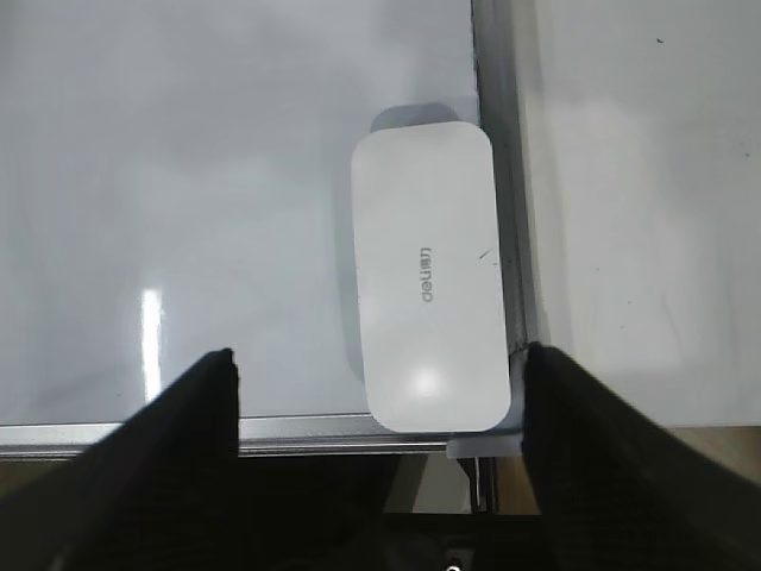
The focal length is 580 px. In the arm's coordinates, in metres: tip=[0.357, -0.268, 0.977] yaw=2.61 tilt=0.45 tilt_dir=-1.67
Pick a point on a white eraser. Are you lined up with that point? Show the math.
White eraser: pixel (431, 296)
Where the gripper would land: (431, 315)
Offset right in the picture ≈ 0.000 m
Offset up in the picture ≈ 0.008 m
Picture right, in the arm's axes = (cos(yaw), sin(yaw)) = (cos(2.61), sin(2.61)) = (-0.862, 0.507)
Picture up, in the arm's axes = (-sin(yaw), cos(yaw)) = (-0.507, -0.862)
Move = offset right * picture right + offset up * picture up = 0.000 * (-0.862, 0.507) + 0.008 * (-0.507, -0.862) = (-0.004, -0.007) m
Goal = tip + move = (0.357, -0.268) + (-0.004, -0.007) = (0.353, -0.275) m
Distance to move = sqrt((-0.004)^2 + (-0.007)^2) = 0.008 m
Lined up (within 0.02 m)? 0.008 < 0.02, so yes
